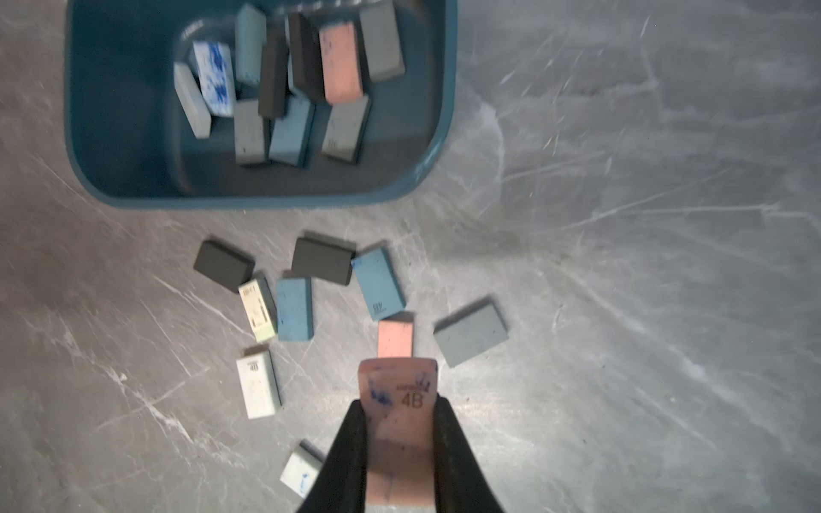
A horizontal line sweeps down the photo from the top edge. Which of the white eraser at (258, 381) or the grey-blue eraser at (372, 266) does it touch first?
the grey-blue eraser
Does the white eraser at (258, 381) appear somewhere other than left of the photo's centre?
no
In a y-up frame laid over the photo, is the y component of the offset vector from the white eraser at (258, 381) toward the grey-blue eraser at (372, 266) positive or negative?
positive
